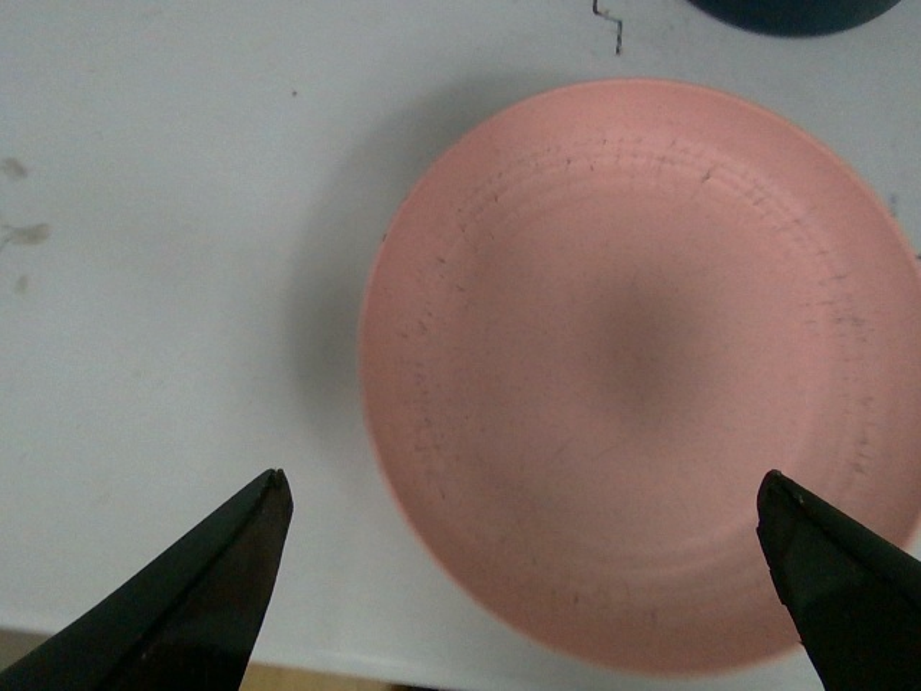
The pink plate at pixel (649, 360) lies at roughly 0.229 metres from the camera.
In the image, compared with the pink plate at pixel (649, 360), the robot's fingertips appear lower.
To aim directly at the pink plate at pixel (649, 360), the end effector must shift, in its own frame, down.
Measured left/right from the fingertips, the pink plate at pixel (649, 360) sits 0.067 metres to the right.
